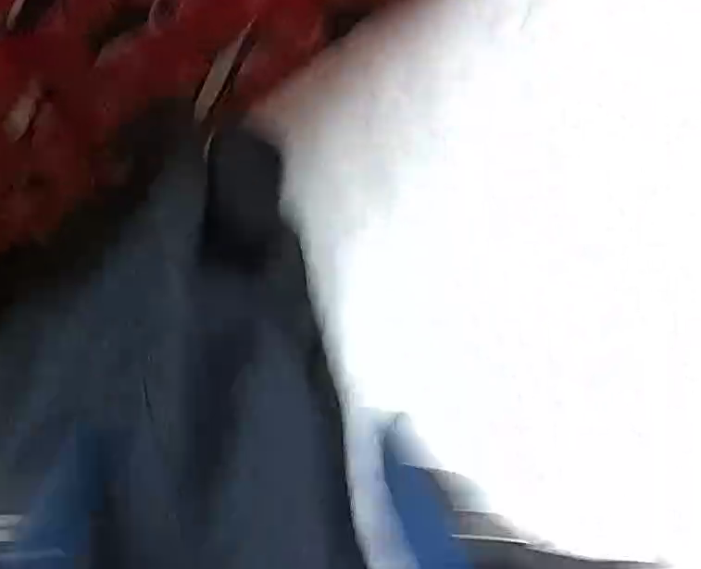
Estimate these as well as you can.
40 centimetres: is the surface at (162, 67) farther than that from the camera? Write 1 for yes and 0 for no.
0
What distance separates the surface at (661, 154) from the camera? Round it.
0.15 metres
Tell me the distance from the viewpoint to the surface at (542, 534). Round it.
0.12 metres
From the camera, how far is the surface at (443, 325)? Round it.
0.16 metres
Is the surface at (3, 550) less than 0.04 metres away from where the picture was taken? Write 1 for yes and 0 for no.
0
